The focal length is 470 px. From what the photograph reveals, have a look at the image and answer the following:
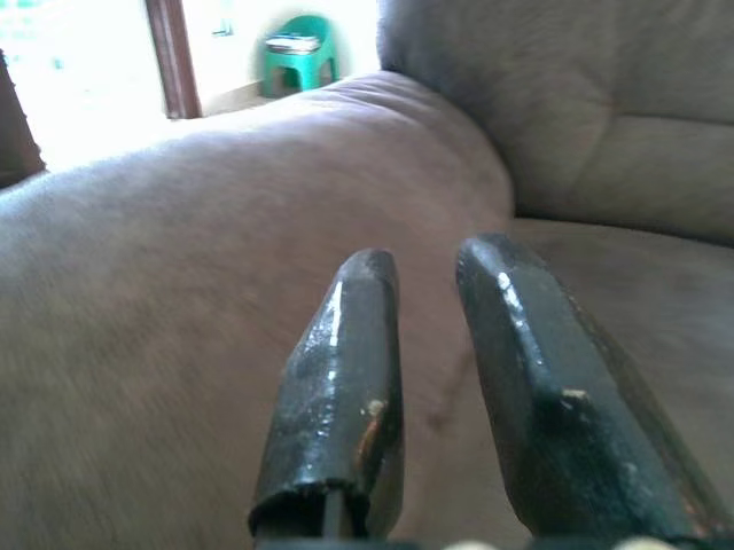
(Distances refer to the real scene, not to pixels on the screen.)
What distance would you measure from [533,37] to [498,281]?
519 mm

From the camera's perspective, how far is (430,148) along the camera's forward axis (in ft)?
1.382

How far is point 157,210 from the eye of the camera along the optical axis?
0.706ft

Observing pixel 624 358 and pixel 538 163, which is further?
pixel 538 163

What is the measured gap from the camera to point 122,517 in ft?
0.457

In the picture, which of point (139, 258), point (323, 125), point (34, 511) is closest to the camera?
point (34, 511)

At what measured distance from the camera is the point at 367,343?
0.064 m

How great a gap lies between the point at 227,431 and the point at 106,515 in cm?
4.1

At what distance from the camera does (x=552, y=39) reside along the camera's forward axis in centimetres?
49.5

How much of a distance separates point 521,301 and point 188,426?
13.0cm

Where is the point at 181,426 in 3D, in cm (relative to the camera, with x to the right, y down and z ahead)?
(-6.2, 5.4, 15.4)

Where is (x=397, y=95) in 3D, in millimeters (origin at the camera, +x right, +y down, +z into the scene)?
(34, -189, 506)

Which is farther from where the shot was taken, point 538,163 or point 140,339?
point 538,163

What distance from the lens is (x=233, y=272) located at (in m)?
0.199

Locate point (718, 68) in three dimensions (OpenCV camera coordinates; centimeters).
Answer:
(35.7, -20.1, 46.5)

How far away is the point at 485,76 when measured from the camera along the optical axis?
1.705 feet

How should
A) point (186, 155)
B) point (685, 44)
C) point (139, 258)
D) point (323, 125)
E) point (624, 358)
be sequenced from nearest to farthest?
point (624, 358)
point (139, 258)
point (186, 155)
point (323, 125)
point (685, 44)

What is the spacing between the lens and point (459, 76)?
533 millimetres

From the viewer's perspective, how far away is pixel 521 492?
0.228 feet

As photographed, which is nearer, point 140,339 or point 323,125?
point 140,339

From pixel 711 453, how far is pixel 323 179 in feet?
0.892

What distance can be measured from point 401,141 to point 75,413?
0.317 metres

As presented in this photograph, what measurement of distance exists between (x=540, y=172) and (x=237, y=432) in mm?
474
